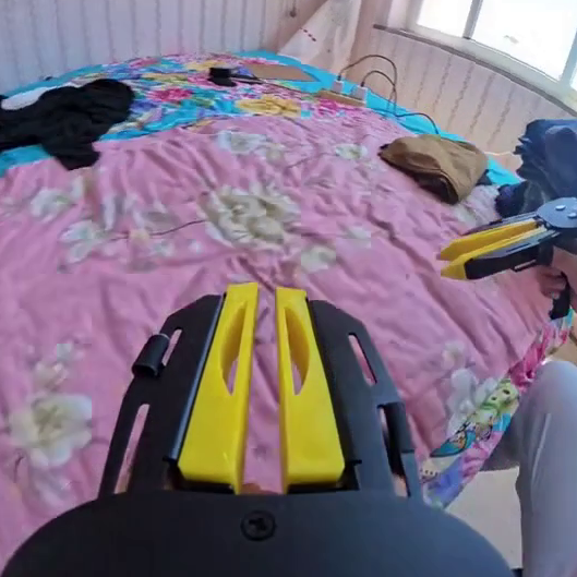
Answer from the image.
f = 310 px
If I'm looking through this camera, how far away is pixel (83, 63), in inches? -> about 46.3 inches
If I'm looking through this camera, how far away is pixel (168, 19), in inches? -> about 49.2 inches
If I'm looking through this camera, how far away is pixel (117, 295), in inches? -> about 14.5 inches
